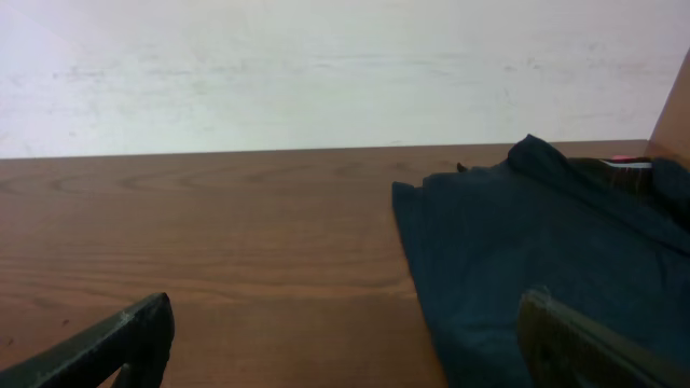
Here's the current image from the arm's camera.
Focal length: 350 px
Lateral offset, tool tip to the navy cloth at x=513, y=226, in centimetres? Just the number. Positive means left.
-17.8
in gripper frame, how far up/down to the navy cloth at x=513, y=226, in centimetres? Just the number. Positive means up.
-11.3
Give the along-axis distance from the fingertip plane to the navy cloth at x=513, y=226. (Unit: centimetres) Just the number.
24.7
